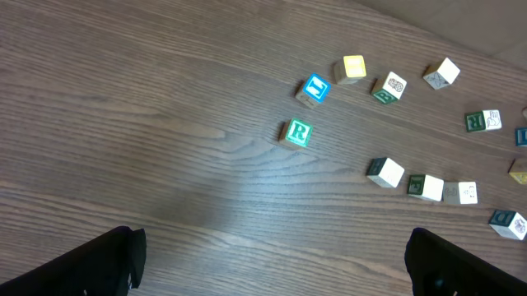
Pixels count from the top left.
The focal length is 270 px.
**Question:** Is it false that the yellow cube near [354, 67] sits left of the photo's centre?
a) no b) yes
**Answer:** b)

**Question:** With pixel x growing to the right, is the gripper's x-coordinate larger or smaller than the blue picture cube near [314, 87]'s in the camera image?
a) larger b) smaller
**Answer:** b)

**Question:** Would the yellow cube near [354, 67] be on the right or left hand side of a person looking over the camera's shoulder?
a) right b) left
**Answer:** a)

